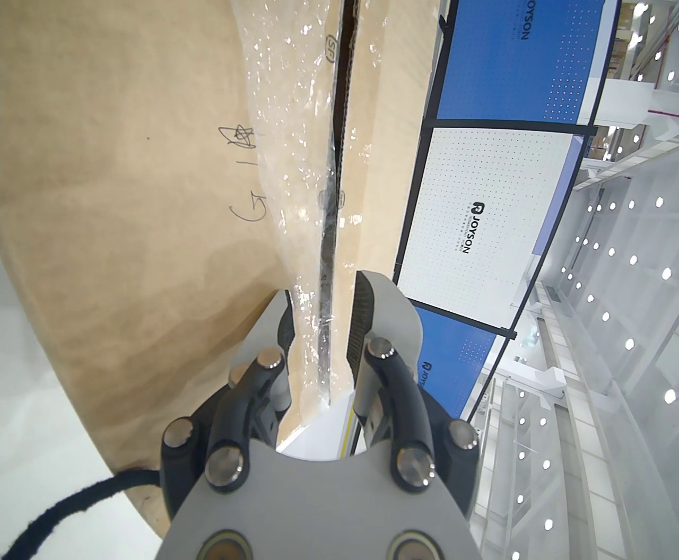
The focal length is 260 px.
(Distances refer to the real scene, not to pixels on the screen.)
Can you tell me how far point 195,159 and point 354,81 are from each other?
0.09 m

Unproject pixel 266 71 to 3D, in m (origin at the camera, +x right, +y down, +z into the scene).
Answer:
(-0.024, -0.079, 0.091)

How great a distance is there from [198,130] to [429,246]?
2267 mm

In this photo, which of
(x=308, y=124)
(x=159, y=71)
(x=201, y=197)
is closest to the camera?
(x=159, y=71)

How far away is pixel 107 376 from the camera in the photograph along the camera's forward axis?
0.264 feet

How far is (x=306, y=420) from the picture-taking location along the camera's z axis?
197mm

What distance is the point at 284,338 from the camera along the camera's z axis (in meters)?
0.11

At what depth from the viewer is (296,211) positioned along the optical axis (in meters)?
0.13

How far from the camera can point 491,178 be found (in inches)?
70.99

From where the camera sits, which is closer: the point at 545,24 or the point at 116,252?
the point at 116,252

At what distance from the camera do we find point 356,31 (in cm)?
11.4

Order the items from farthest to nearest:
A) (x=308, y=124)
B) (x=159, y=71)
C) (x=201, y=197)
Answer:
1. (x=308, y=124)
2. (x=201, y=197)
3. (x=159, y=71)

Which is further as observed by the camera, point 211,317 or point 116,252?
point 211,317

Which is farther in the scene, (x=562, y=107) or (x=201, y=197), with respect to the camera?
(x=562, y=107)

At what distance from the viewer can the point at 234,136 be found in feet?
0.29

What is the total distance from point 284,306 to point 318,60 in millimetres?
112

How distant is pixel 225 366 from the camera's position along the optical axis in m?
0.12

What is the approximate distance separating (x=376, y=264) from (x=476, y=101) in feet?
7.20

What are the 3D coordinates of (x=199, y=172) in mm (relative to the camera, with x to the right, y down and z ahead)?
(-44, -37, 85)

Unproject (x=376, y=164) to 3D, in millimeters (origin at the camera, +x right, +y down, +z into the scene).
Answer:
(30, -78, 166)

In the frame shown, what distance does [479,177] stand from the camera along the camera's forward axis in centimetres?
183.8

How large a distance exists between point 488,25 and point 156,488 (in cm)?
257.9

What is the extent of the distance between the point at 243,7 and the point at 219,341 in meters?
0.12
